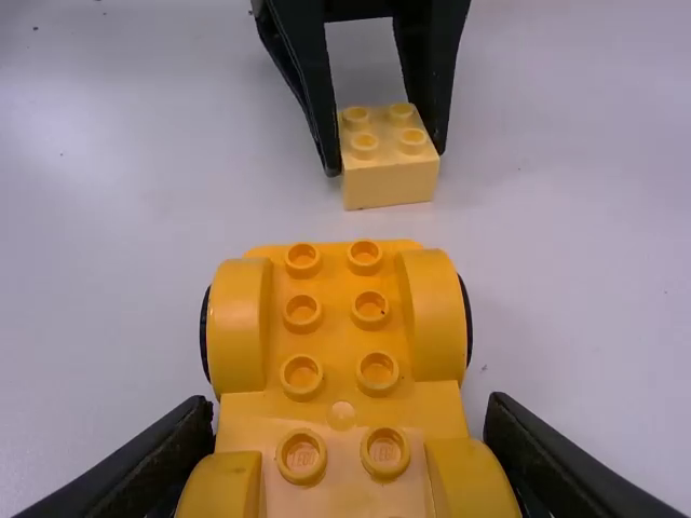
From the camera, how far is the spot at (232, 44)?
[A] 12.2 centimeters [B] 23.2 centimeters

B

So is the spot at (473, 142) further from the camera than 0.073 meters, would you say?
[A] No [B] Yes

B

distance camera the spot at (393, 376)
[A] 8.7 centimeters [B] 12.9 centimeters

A

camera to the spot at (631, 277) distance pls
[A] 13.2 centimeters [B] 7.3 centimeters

A

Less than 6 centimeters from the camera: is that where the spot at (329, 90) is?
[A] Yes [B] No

B

